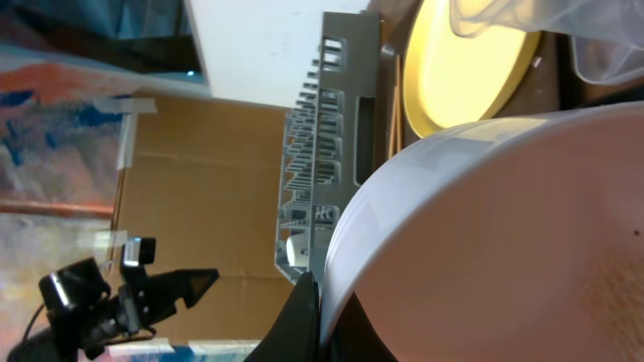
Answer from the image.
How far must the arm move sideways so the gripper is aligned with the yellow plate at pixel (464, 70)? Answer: From here, 13.5 cm right.
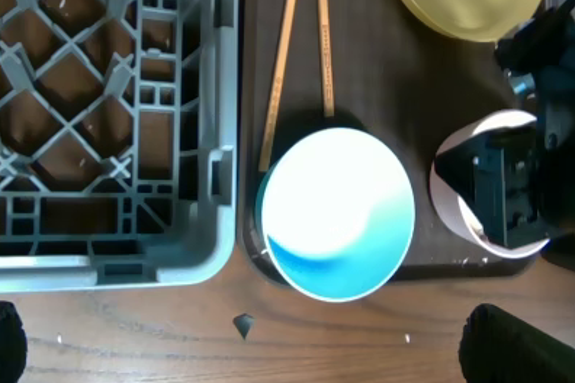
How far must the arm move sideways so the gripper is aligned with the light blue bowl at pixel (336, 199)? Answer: From here, 7.7 cm right.
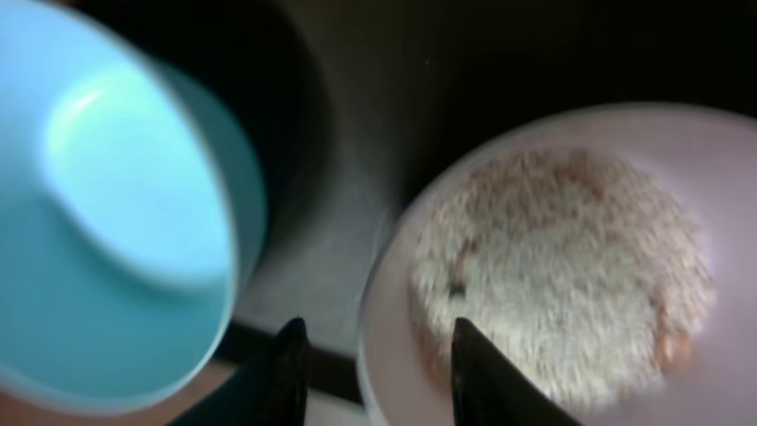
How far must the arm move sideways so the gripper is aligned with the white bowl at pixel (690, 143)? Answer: From here, 9.0 cm right.
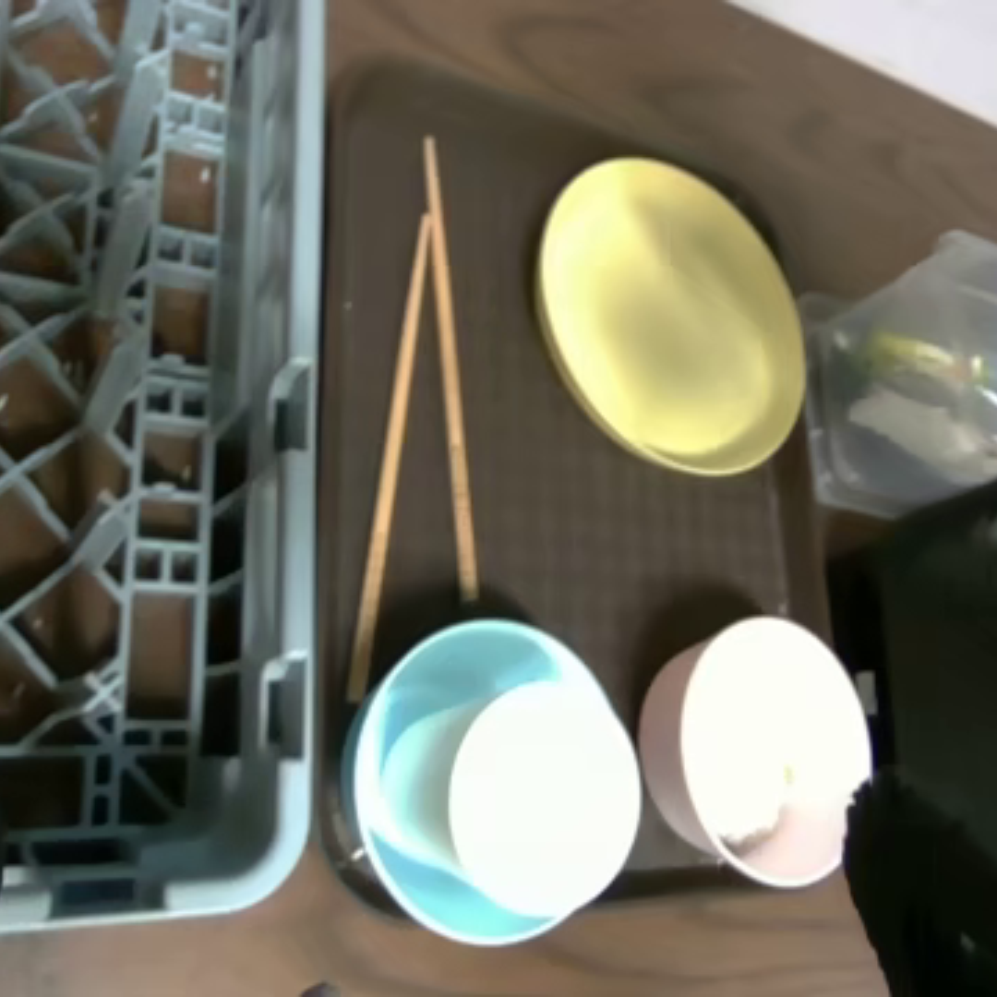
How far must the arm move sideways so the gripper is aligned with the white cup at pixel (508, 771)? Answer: From here, 3.2 cm right.
